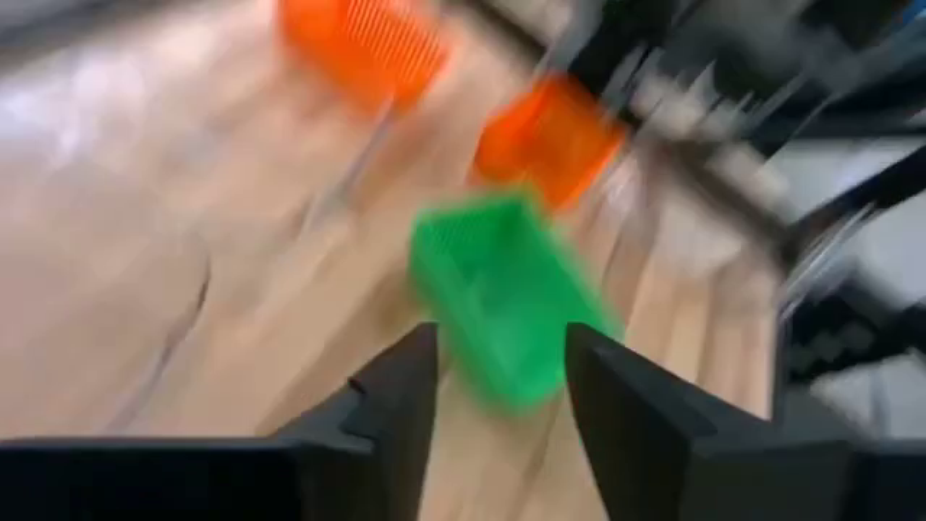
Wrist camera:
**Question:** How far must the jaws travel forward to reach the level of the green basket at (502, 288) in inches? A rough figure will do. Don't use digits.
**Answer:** Twelve inches.

